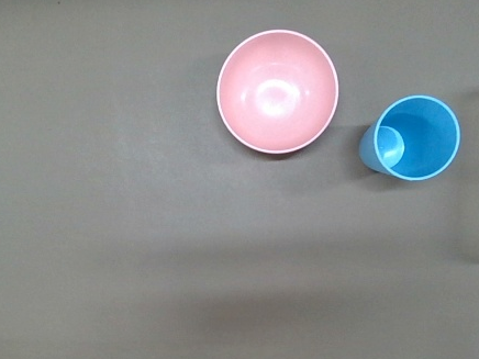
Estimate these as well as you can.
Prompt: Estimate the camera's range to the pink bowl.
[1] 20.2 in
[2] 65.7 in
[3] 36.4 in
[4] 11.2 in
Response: 1

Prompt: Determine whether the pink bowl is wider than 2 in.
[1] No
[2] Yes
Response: 2

